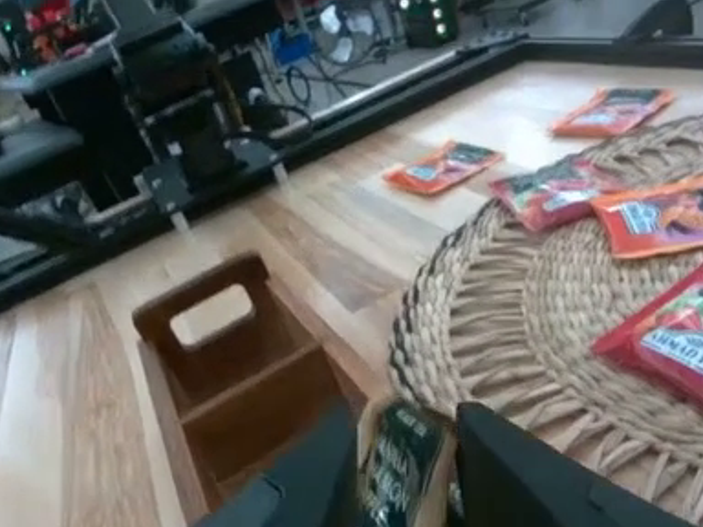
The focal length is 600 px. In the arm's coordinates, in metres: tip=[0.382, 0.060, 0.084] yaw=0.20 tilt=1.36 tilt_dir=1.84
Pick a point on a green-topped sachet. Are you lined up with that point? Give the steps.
Green-topped sachet: pixel (394, 471)
Spot straight below the gripper: (441, 520)
Error right in the image ≈ -0.009 m
Error up in the image ≈ 0.014 m
Image right, in the arm's axes = (cos(yaw), sin(yaw)) = (cos(0.20), sin(0.20)) = (0.980, 0.199)
Image up, in the arm's axes = (-sin(yaw), cos(yaw)) = (-0.199, 0.980)
Move = error right × image right + error up × image up = -0.009 × (0.980, 0.199) + 0.014 × (-0.199, 0.980) = (-0.012, 0.012) m
New position = tip + move = (0.382, 0.060) + (-0.012, 0.012) = (0.370, 0.072) m
Distance to move = √((-0.012)² + 0.012²) = 0.017 m
Lined up (within 0.02 m)? 0.017 < 0.02, so yes
